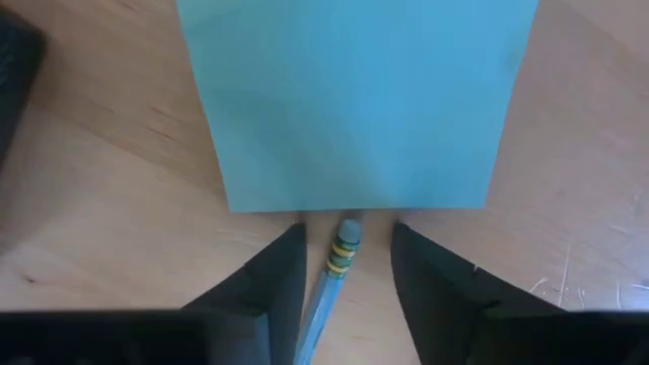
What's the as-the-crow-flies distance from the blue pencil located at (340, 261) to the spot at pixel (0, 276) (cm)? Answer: approx 11.4 centimeters
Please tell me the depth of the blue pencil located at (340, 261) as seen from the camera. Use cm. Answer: Approximately 9.9 centimeters.
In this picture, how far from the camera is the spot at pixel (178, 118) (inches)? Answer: The camera is 3.3 inches from the spot at pixel (178, 118).
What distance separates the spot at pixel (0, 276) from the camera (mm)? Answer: The spot at pixel (0, 276) sits about 109 millimeters away.
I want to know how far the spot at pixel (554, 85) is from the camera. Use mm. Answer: It's 77 millimeters away.
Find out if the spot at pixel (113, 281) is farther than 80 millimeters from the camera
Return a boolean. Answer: true
